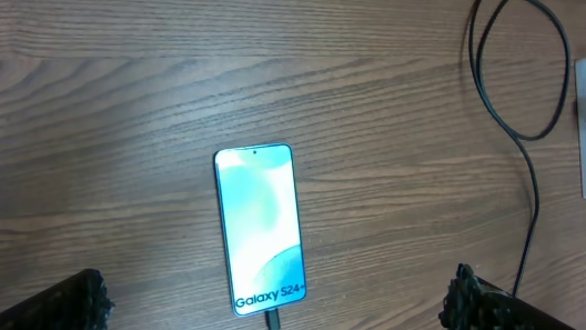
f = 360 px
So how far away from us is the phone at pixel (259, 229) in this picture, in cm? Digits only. 34.1
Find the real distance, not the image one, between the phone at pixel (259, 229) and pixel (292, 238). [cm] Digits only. 3.6
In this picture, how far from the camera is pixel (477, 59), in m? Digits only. 0.449
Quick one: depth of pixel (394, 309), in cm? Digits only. 41.6
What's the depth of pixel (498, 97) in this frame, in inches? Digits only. 18.5
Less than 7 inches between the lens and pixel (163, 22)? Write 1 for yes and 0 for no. 0
